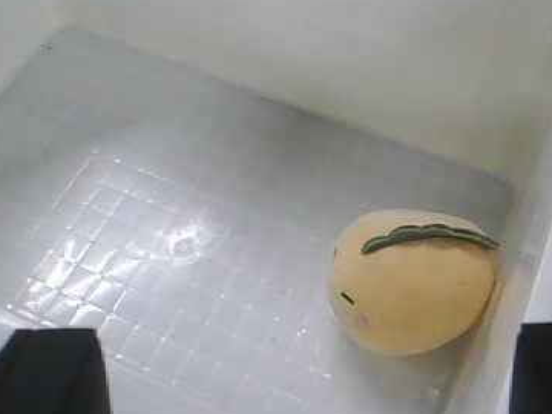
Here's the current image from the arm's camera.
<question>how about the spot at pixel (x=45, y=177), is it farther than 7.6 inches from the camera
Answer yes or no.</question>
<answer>yes</answer>
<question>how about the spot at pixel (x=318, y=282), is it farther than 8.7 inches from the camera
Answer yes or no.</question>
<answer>yes</answer>
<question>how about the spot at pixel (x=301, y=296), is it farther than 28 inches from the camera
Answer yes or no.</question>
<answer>no</answer>
